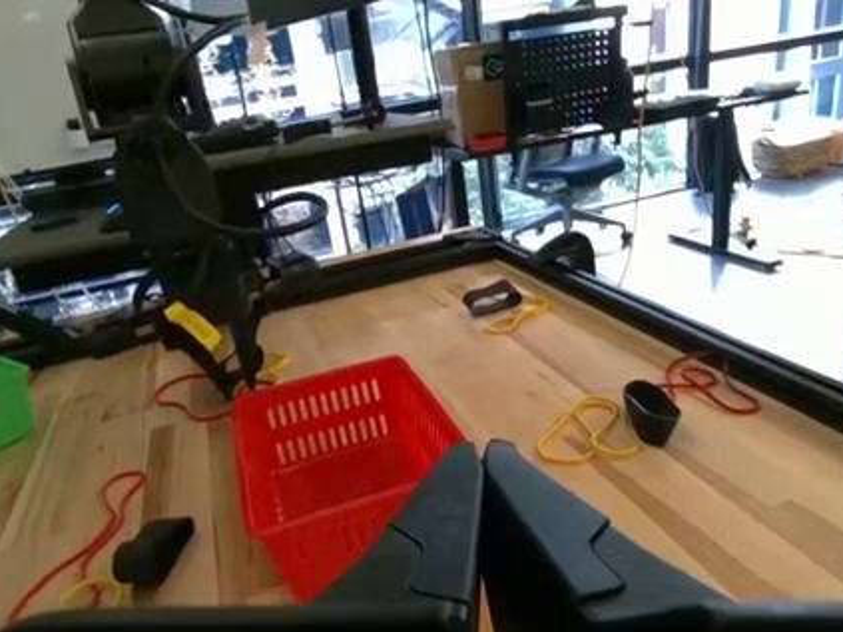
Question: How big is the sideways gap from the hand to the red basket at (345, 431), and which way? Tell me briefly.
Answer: That's 64 mm to the left.

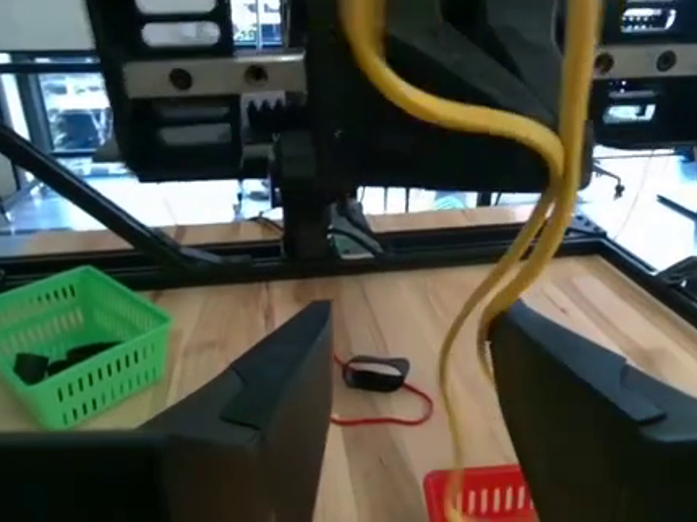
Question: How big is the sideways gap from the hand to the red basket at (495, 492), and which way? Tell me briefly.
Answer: That's 58 mm to the right.

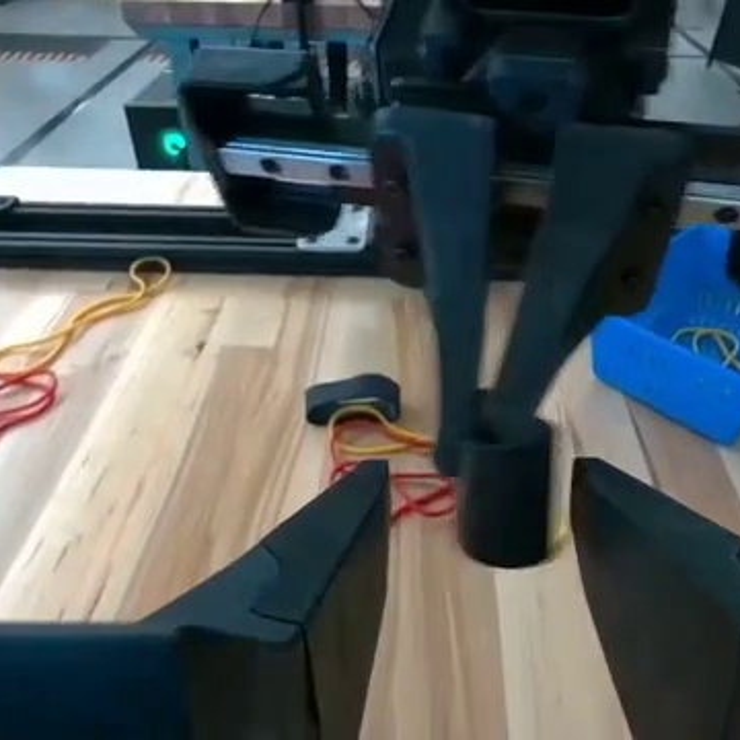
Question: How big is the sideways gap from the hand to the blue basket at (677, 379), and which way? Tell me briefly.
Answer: That's 127 mm to the right.

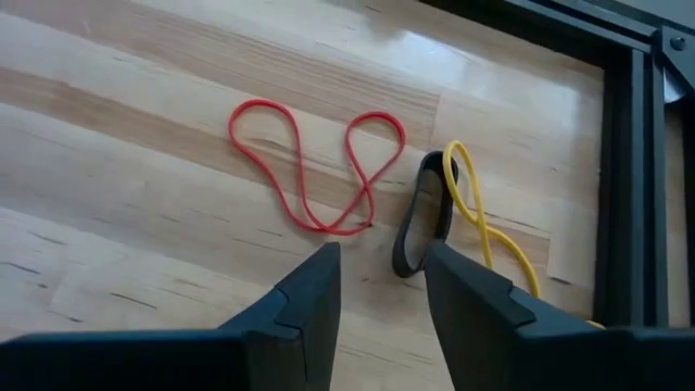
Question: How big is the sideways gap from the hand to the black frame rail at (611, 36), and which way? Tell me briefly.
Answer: That's 146 mm to the right.

